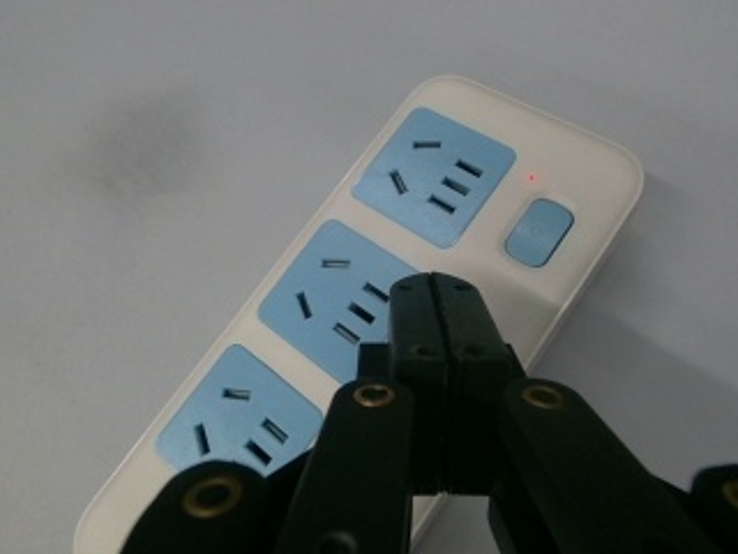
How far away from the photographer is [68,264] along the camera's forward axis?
19.3cm

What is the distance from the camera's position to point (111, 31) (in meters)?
0.23

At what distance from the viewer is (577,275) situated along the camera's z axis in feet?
0.39

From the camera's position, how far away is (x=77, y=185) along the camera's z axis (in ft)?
0.67

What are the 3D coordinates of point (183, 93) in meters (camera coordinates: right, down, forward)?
(-0.077, -0.076, 0.208)

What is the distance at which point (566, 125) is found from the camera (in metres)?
0.13

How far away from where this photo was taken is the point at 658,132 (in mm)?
154

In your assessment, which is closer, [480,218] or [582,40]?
[480,218]

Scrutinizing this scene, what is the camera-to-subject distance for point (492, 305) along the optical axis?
0.12m

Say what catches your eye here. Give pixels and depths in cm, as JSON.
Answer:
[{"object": "lit red lamp", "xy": [531, 178], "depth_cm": 12.9}, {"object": "blue switch", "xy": [540, 231], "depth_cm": 12.4}]

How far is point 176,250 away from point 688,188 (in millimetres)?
169

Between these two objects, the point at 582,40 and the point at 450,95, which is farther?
the point at 582,40

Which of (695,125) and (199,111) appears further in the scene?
(199,111)

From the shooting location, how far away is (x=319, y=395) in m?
0.12

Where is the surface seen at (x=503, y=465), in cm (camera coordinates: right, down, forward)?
(1.9, 2.6, 7.0)

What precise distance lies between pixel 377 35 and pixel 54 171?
5.71 inches

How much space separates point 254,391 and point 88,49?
19.9 cm

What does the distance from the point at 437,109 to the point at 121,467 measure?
0.13 meters
